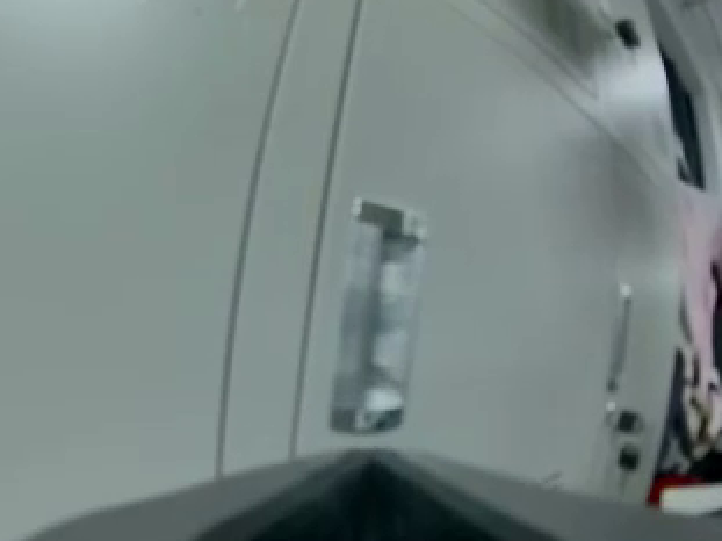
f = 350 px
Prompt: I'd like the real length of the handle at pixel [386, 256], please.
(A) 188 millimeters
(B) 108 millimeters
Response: (B) 108 millimeters

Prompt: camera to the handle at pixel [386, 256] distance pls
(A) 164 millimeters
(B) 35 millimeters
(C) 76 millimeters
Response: (A) 164 millimeters

